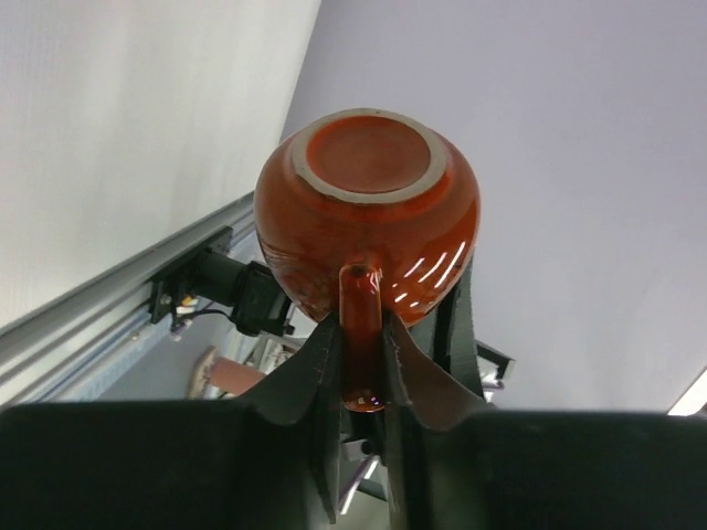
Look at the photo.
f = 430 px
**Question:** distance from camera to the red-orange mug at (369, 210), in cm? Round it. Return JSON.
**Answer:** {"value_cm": 13}

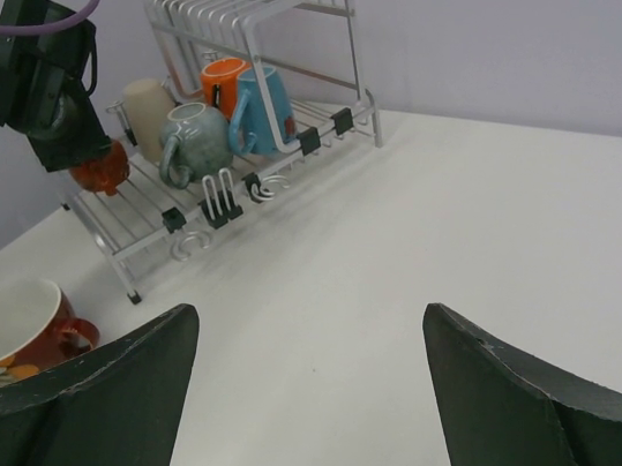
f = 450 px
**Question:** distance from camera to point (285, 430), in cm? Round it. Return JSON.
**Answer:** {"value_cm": 38}

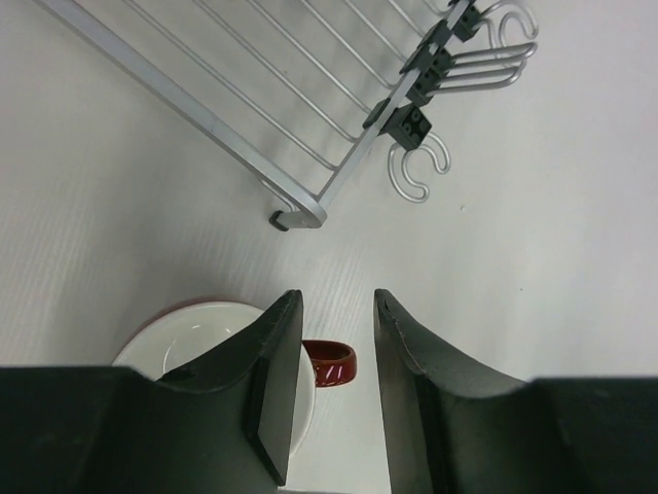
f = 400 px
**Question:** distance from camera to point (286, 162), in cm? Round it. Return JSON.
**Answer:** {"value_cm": 30}

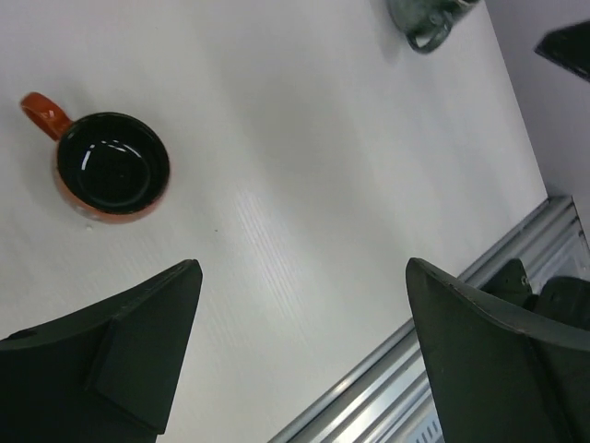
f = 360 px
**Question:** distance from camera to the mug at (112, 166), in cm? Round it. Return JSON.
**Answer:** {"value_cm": 29}

